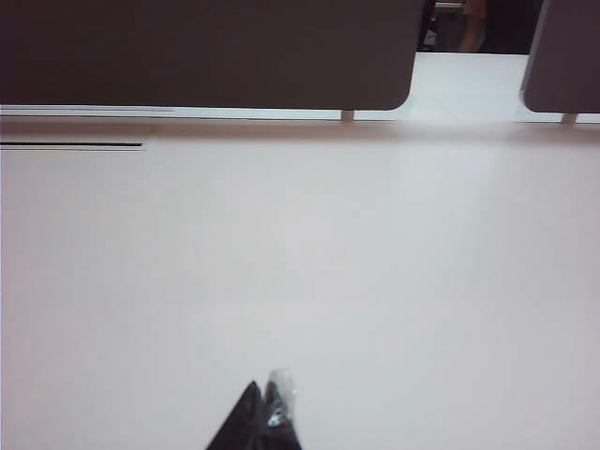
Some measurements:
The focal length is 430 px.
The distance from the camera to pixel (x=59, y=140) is 24.8 in.
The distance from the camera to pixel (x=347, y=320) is 12.9 in.
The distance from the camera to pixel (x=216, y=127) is 27.6 in.
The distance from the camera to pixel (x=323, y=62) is 26.7 in.
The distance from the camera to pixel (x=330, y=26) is 25.6 in.
